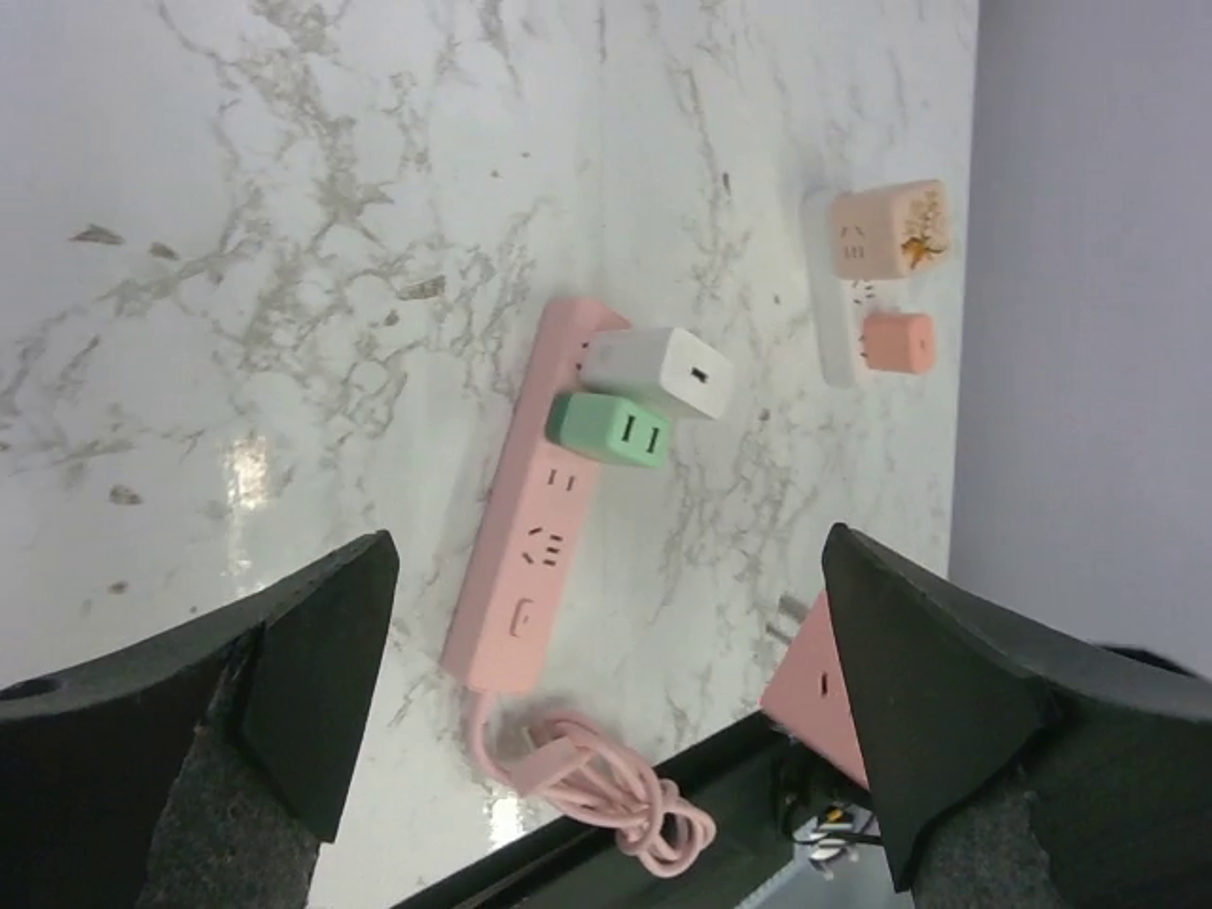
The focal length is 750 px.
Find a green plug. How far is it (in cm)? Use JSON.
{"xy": [610, 428], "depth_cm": 33.6}
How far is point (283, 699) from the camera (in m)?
0.098
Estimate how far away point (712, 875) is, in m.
0.541
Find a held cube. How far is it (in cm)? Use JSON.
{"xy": [819, 684], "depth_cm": 28.5}
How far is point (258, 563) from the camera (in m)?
0.303
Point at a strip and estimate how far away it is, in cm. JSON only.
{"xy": [540, 514], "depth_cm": 36.8}
